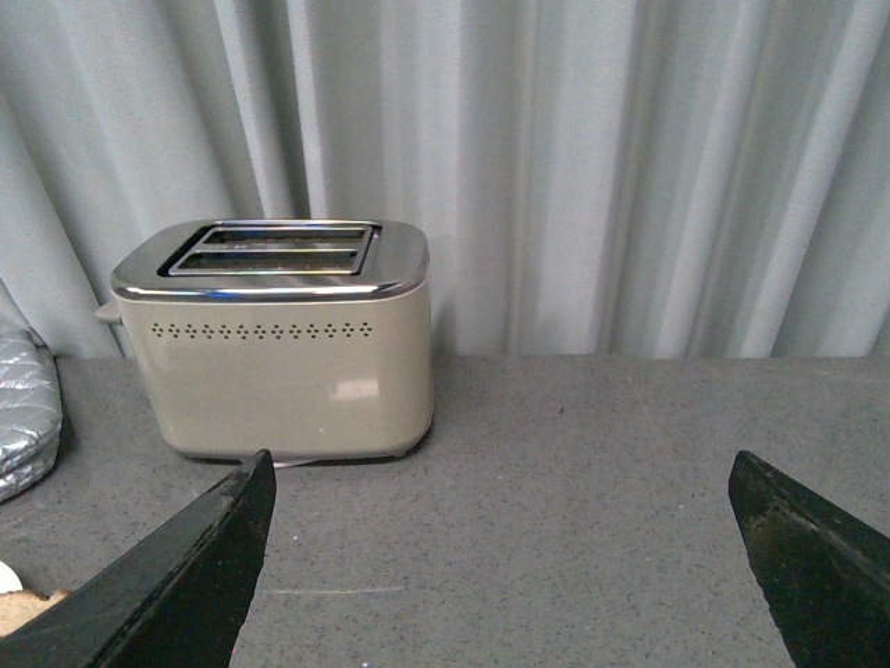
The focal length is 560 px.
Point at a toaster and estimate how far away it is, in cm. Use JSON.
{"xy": [278, 350], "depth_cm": 43.2}
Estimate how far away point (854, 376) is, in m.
0.632
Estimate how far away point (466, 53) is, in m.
0.502
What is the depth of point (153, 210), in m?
0.577
